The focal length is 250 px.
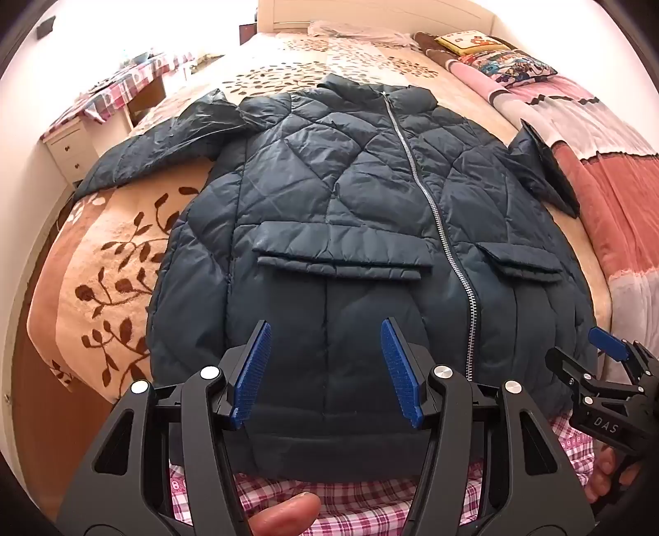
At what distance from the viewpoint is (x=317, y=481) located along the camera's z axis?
137 mm

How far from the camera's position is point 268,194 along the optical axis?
226mm

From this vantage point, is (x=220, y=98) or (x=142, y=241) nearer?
(x=142, y=241)

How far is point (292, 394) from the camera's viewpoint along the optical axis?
0.152 meters

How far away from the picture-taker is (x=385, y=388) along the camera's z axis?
0.152 m

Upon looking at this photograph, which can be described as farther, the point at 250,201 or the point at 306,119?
the point at 306,119

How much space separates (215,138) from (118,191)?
0.182 m

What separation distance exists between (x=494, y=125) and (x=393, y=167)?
0.497 meters

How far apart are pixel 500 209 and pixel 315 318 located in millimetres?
276

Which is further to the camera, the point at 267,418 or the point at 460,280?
the point at 460,280

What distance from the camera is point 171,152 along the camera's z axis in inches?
10.04

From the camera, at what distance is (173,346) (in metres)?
0.155

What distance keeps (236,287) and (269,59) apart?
86.4 centimetres

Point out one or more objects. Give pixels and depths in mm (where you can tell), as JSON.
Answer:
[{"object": "white nightstand", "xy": [70, 149]}, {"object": "dark navy quilted jacket", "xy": [350, 198], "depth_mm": 236}, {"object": "zipper", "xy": [437, 215], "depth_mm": 243}]

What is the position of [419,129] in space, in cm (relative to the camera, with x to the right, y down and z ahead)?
(15.7, -22.6, 35.6)

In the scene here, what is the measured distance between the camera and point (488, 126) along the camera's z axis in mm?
469

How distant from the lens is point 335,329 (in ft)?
0.540

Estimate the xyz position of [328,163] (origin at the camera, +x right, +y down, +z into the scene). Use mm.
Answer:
(3, -112, 264)
